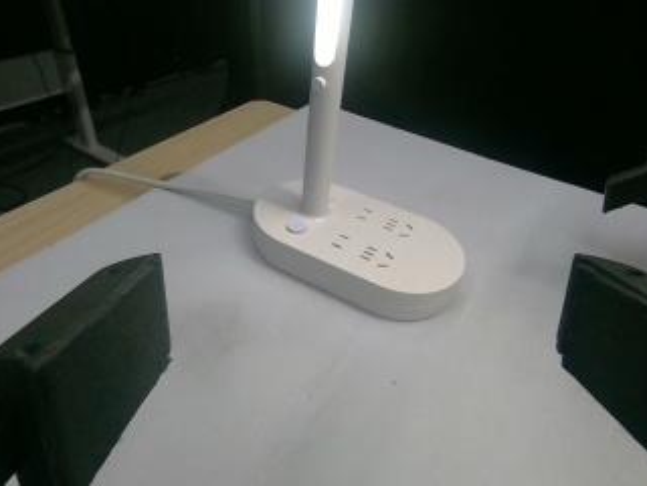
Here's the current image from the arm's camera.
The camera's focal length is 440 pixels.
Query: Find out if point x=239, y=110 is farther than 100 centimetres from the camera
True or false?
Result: False.
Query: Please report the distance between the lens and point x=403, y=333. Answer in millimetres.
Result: 314 millimetres.
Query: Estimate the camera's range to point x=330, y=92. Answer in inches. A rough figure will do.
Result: 12 inches.
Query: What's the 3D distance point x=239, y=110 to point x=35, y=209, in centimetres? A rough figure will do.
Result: 31 centimetres.
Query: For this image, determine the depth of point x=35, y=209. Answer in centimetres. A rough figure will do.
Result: 42 centimetres.
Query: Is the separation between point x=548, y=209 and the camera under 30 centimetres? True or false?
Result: False.
